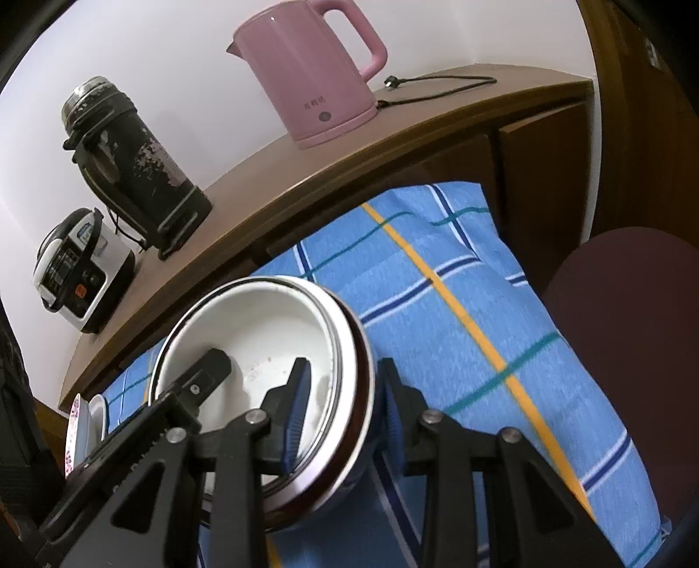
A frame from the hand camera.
Range to the spot at (484, 145)?
[A] 276 millimeters
[B] 600 millimeters
-> [A] 276 millimeters
Range to the spot at (326, 112)?
[A] 295 millimeters
[B] 142 millimeters
-> [A] 295 millimeters
Range to the spot at (517, 345)?
[A] 379 millimeters
[B] 119 millimeters
[C] 213 millimeters
-> [B] 119 millimeters
Range to the spot at (277, 309)?
[A] 138 millimeters
[B] 46 millimeters
[C] 79 millimeters
[D] 239 millimeters
-> [A] 138 millimeters
Range to the spot at (175, 400)?
[A] 88 millimeters
[B] 39 millimeters
[C] 59 millimeters
-> [A] 88 millimeters
Range to the spot at (404, 287)?
[A] 93 millimeters
[B] 48 millimeters
[C] 338 millimeters
[D] 177 millimeters
-> [D] 177 millimeters
